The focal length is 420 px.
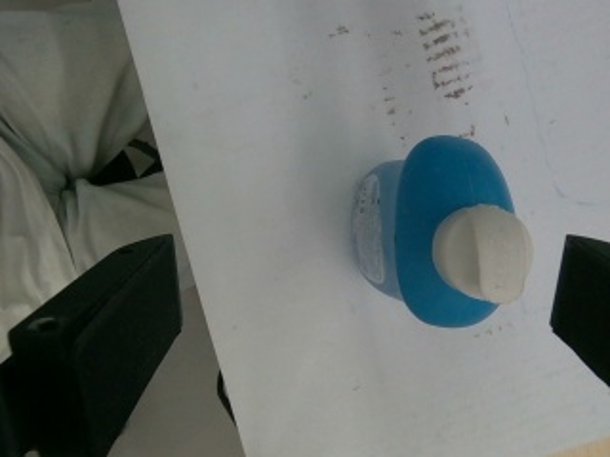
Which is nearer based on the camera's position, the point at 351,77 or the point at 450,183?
the point at 450,183

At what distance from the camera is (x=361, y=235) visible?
0.991 feet

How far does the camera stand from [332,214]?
0.328 metres

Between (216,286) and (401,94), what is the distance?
21.1 cm

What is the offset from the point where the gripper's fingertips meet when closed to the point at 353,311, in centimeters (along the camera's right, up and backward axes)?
(2.4, -6.0, -21.8)

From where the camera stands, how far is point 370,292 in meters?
0.330

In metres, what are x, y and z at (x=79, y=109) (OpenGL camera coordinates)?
(-0.240, 0.127, -0.453)

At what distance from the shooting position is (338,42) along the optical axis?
32.4 centimetres

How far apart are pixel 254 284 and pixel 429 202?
199 millimetres

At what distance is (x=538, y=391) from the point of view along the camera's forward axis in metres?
0.333

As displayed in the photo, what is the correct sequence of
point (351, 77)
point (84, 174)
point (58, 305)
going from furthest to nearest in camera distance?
1. point (84, 174)
2. point (351, 77)
3. point (58, 305)

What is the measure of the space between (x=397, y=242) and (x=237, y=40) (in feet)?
0.770

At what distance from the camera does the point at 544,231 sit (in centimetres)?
32.9

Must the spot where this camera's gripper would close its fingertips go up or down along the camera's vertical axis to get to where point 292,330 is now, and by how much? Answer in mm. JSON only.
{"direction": "down", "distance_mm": 74}

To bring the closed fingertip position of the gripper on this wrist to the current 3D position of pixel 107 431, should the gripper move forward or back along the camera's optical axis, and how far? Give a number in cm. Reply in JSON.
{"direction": "back", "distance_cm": 4.2}

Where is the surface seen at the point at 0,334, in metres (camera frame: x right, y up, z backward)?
(-0.275, -0.096, -0.389)

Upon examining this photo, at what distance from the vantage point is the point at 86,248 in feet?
1.470

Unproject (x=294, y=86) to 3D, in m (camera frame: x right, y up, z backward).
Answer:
(-0.008, 0.111, -0.325)

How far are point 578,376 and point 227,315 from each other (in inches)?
11.59

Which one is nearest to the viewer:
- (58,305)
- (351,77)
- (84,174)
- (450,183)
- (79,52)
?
(58,305)

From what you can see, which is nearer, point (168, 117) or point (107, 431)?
point (107, 431)

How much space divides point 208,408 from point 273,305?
2.644 feet

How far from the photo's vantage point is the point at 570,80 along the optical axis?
0.326 metres

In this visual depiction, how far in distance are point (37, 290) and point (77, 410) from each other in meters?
0.410

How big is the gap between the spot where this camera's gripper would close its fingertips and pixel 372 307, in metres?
0.229

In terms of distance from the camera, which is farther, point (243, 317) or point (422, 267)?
point (243, 317)

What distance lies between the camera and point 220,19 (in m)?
0.323
